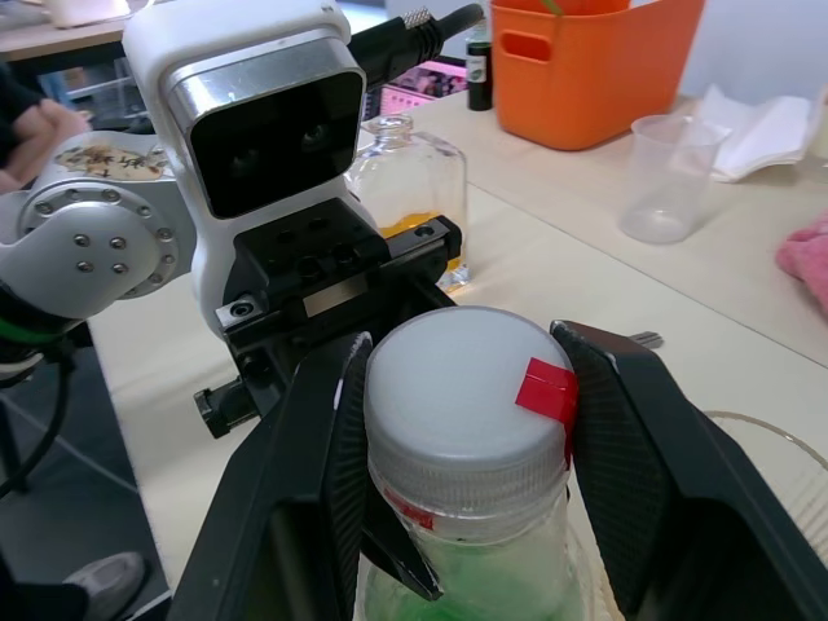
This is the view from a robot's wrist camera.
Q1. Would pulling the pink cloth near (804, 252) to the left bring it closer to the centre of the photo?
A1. Yes.

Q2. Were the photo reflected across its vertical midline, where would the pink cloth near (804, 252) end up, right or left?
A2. Left.

